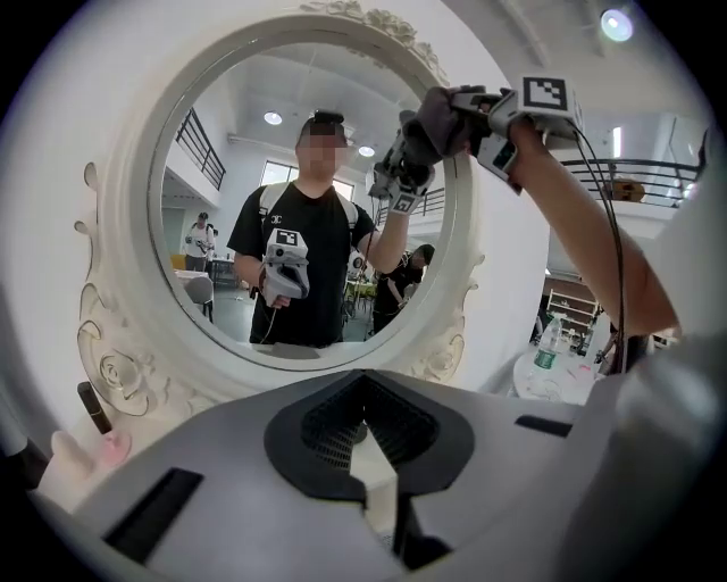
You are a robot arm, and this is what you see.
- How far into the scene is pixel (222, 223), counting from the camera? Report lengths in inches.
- 150.5 inches or so.
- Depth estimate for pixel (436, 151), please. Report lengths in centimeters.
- Its depth is about 22.6 centimeters.
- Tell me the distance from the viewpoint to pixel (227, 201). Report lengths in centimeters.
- Looks like 378.3 centimeters.
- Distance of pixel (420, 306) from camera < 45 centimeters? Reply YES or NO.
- YES
